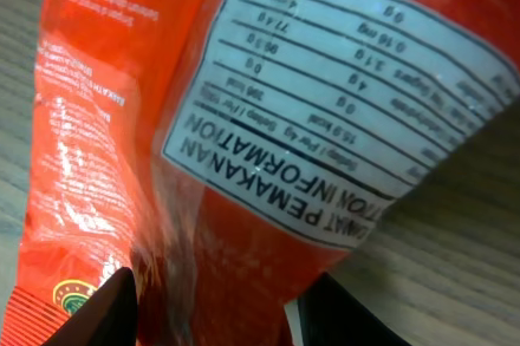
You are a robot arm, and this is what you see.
How far away is the red snack packet at (267, 77) from the hand's fingertips in mm? Just the number.
Answer:
57
